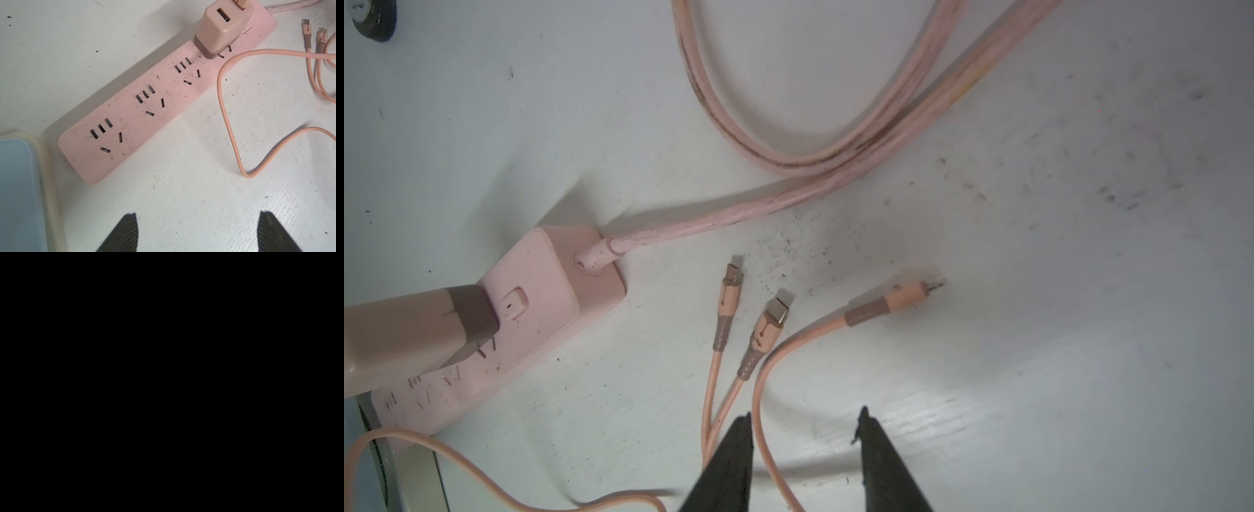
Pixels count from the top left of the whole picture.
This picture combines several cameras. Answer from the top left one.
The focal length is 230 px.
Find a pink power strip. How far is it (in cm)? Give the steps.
Location: (160, 94)
Edges: (152, 67), (185, 109)
Apparent size = sqrt((185 - 152)^2 + (109 - 67)^2) = 53 px
True size: about 4.4 cm
Depth = focal length * true size / apparent size = 230 * 4.4 / 53 = 19.1 cm
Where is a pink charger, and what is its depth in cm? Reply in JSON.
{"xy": [225, 28], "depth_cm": 17.6}
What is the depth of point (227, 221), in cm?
20.6
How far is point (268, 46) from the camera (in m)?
0.272
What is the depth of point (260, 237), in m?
0.094
